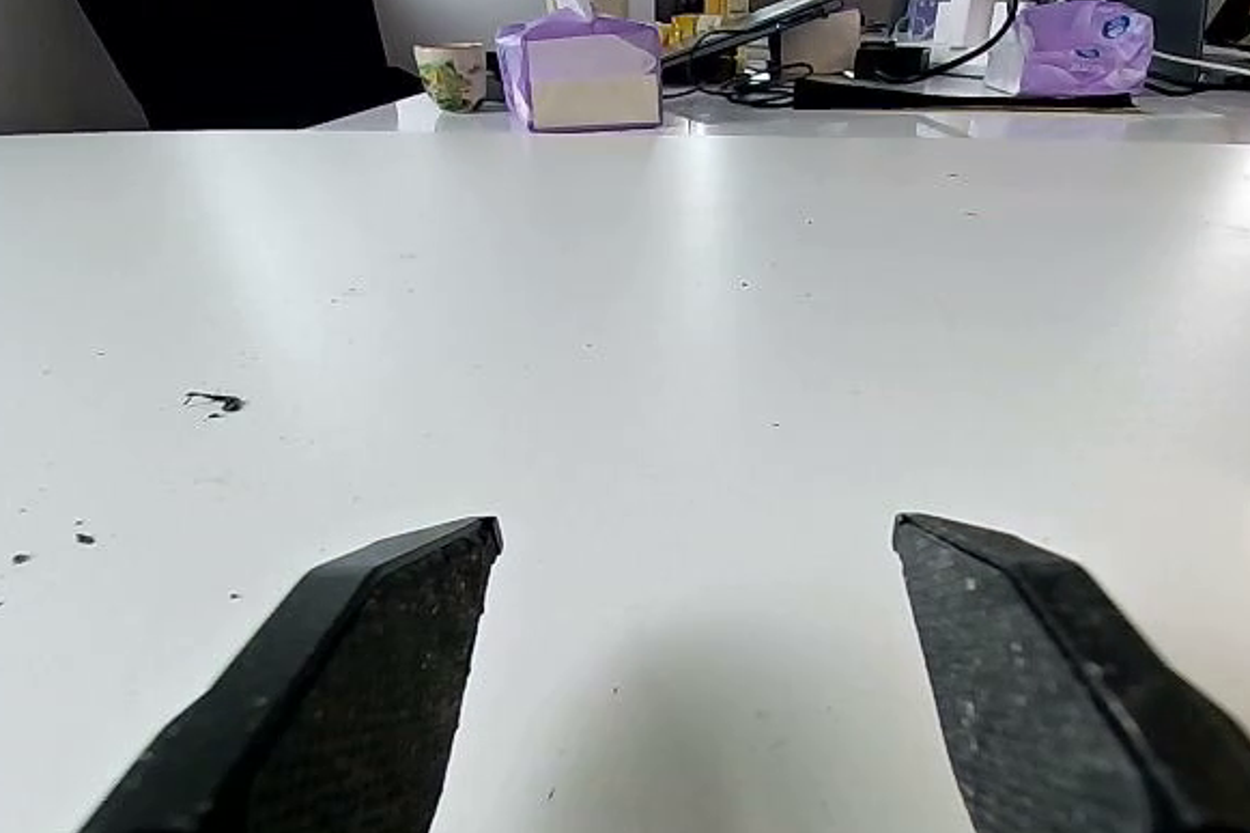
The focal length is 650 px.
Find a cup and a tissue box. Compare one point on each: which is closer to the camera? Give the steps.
Cup: at (455, 72), depth ≈ 57.7 cm
Tissue box: at (586, 72), depth ≈ 48.0 cm
Compare the depths: 48.0 < 57.7
Closer: tissue box
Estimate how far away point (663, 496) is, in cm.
14.5
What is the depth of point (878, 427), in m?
0.168
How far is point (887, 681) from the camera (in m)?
0.105
